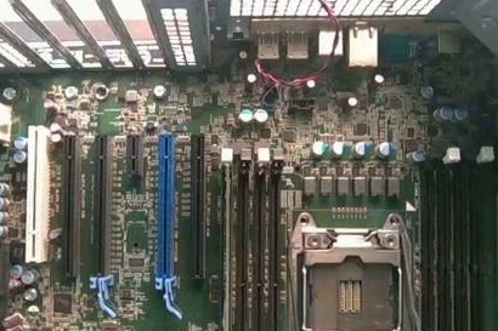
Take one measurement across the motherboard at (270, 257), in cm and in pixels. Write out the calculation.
Actual size ≈ 30.6 cm
Endpoints: (13, 261), (491, 254)
Size in pixels = √((491 − 13)² + (261 − 254)²) = 478 px
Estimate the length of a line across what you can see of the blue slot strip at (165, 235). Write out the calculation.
Actual size ≈ 11.0 cm
Endpoints: (161, 133), (169, 310)
Size in pixels = √((169 − 161)² + (310 − 133)²) = 177 px
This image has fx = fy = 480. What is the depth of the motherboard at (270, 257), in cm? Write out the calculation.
Depth = focal length × actual size / size in pixels = 480 × 30.6 / 478 = 30.7 cm
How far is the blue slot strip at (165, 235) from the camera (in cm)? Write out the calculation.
Depth = focal length × actual size / size in pixels = 480 × 11.0 / 177 = 29.8 cm
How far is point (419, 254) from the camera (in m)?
0.302
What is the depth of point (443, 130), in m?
0.304
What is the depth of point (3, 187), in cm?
30.8
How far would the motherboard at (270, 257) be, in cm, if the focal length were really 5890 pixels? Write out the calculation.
Depth = focal length × actual size / size in pixels = 5890 × 30.6 / 478 = 377.1 cm
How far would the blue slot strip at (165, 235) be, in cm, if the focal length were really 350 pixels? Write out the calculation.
Depth = focal length × actual size / size in pixels = 350 × 11.0 / 177 = 21.8 cm
